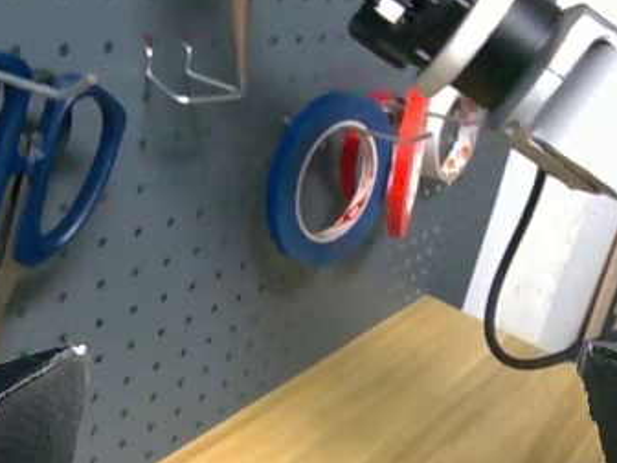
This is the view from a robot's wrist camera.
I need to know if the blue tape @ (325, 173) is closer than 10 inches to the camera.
No

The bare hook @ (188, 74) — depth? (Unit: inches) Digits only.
14.1

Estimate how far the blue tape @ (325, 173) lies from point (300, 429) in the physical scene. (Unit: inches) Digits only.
7.4

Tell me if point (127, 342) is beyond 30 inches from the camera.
No

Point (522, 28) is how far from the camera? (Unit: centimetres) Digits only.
28.1

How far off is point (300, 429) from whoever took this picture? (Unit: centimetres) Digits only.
52.8

